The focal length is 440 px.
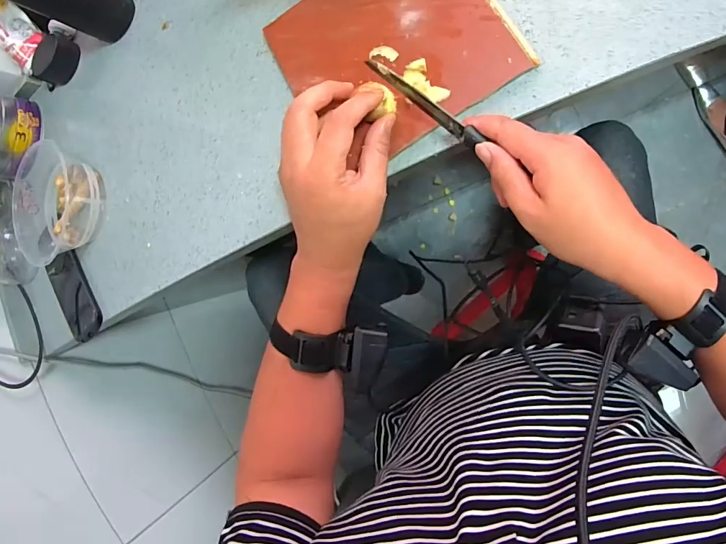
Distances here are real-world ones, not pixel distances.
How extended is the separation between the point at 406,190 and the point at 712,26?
2.921 feet

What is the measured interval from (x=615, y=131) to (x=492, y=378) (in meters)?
0.41

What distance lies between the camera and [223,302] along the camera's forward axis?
0.99 metres

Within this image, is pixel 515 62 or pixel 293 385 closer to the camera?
pixel 515 62

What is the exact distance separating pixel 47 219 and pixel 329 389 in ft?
1.45

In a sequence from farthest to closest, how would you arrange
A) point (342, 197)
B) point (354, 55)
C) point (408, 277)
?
point (408, 277) > point (354, 55) > point (342, 197)

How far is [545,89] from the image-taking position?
1.099 ft

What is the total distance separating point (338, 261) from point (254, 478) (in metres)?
0.22

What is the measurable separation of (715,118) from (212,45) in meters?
1.21

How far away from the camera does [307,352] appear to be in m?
0.38

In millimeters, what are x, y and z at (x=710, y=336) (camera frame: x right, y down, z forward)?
(239, 53, 238)

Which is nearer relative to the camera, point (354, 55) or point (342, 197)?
point (342, 197)

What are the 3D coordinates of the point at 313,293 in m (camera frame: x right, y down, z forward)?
(-0.042, 0.018, 0.371)

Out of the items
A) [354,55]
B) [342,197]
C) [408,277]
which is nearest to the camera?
[342,197]

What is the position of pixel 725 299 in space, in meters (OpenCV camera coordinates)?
(0.253, 0.027, 0.235)

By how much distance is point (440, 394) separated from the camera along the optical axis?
1.456 ft

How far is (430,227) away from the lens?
114.2cm

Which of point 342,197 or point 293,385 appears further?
point 293,385

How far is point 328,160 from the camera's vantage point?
0.31m

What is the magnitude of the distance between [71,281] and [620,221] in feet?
2.71

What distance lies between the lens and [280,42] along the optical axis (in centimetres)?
38.9

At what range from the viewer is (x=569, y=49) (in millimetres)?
323

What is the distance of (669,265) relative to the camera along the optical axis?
25.0 cm
